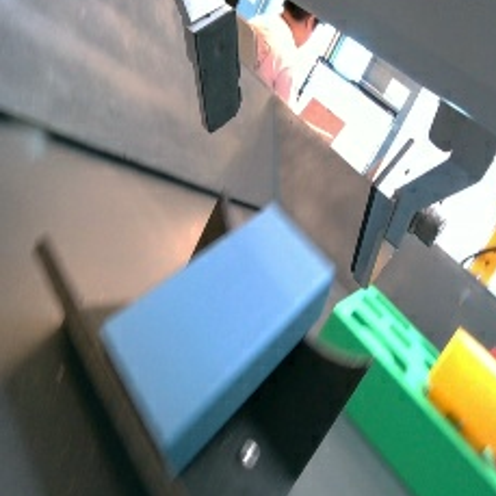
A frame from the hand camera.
**At what distance from the camera does the block near [198, 345] appear, in inches? Number only.**
5.4

**how long is the block near [198, 345] actually, not in the image
(Unit: inches) Number only.**
4.0

